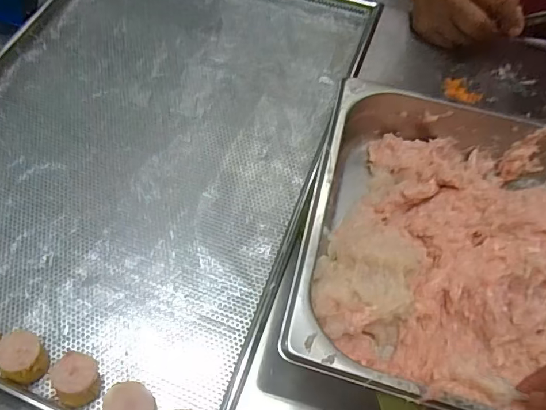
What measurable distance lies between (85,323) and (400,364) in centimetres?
28.3

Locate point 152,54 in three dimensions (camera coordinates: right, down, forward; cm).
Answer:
(-16.0, -19.4, 59.2)

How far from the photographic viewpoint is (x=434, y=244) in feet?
1.53

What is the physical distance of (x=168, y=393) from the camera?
365 millimetres

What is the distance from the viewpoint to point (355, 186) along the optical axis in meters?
0.52

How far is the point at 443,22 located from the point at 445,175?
256mm

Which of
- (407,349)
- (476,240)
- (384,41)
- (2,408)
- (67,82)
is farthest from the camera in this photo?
(384,41)

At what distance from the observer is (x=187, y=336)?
1.302 feet

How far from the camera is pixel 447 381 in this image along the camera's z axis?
0.38m

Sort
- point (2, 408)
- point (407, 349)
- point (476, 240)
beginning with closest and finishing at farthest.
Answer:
point (2, 408)
point (407, 349)
point (476, 240)

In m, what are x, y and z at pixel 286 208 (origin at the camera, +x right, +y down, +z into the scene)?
(0.011, 0.006, 0.484)

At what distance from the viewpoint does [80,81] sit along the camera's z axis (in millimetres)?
546

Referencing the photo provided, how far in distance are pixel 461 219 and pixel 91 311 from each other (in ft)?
1.20

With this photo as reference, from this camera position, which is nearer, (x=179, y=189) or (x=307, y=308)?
(x=307, y=308)

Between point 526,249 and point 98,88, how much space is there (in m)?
0.48

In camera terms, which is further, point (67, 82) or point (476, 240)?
point (67, 82)

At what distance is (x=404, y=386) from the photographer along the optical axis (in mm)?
337

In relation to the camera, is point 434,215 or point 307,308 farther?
point 434,215

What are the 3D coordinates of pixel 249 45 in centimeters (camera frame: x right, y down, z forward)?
(-3.7, -20.4, 61.6)

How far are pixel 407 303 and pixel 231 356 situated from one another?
0.16 m

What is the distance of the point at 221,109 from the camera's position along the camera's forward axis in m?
0.55

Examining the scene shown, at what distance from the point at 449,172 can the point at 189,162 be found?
0.27m

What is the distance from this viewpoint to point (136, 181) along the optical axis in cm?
47.9
